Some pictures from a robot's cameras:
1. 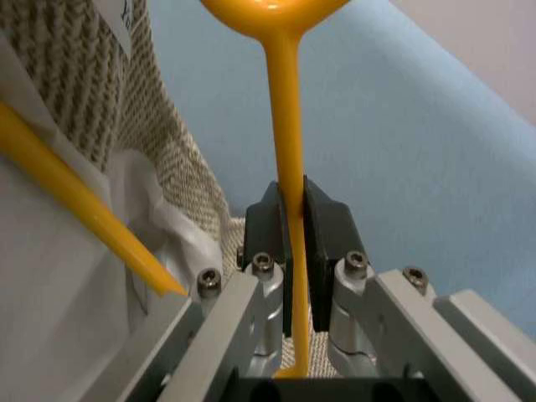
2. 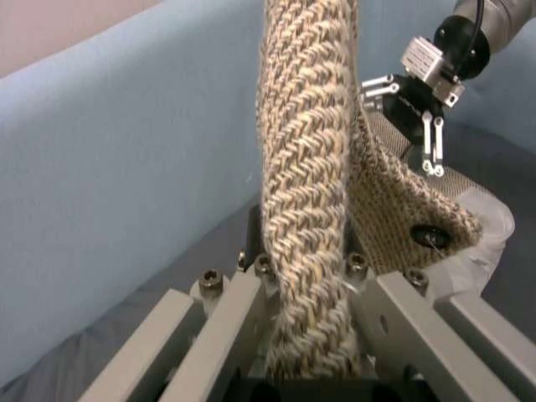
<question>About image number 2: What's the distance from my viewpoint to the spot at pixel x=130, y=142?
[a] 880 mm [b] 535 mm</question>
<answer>[b]</answer>
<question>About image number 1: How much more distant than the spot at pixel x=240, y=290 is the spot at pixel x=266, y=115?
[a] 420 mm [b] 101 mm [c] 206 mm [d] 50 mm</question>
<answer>[a]</answer>
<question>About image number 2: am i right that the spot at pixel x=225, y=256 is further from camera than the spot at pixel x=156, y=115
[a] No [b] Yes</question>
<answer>[b]</answer>
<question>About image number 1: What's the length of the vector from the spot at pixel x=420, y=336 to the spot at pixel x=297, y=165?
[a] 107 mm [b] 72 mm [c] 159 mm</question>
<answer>[b]</answer>
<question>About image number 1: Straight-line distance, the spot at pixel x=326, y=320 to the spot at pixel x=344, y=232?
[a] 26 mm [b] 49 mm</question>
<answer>[a]</answer>
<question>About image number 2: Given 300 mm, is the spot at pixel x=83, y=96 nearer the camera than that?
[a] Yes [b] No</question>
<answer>[b]</answer>
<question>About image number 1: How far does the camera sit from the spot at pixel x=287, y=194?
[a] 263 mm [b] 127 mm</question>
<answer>[b]</answer>
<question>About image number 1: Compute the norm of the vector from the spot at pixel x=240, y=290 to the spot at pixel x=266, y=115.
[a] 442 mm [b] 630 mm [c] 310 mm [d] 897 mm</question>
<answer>[a]</answer>
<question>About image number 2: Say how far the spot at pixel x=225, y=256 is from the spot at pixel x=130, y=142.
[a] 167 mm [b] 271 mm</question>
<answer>[b]</answer>
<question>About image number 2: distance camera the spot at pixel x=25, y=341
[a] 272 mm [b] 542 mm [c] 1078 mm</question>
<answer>[b]</answer>
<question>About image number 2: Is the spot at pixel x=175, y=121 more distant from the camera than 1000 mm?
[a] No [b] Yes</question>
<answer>[a]</answer>
